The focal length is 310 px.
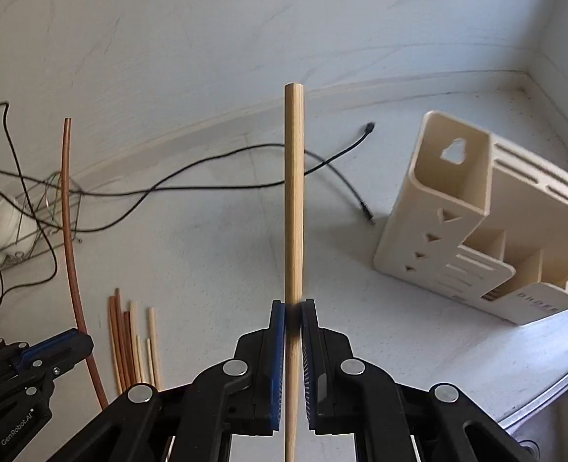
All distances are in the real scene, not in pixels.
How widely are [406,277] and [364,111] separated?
0.855 ft

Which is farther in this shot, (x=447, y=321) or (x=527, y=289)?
(x=447, y=321)

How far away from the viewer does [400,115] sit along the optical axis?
415 mm

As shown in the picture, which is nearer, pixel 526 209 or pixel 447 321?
pixel 526 209

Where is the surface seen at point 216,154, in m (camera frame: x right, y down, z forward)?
(-0.097, -0.111, 0.425)

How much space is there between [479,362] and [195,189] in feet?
1.362

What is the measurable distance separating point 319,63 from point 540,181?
0.307m

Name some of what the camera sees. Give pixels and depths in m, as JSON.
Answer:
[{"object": "cream utensil holder", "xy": [490, 230], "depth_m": 0.222}, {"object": "light bamboo chopstick", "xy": [293, 200], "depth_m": 0.116}]

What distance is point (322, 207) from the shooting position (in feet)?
1.195

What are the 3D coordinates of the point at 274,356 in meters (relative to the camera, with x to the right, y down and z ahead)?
(-0.003, 0.038, 0.086)

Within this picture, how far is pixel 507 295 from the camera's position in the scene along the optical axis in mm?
224

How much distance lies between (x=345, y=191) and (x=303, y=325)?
0.936 feet

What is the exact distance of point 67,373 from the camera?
0.311 metres

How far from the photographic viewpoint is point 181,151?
0.434m

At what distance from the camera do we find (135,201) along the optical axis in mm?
414

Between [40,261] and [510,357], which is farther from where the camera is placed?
[40,261]

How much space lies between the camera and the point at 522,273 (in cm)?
21.7

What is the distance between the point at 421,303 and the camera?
0.299 m
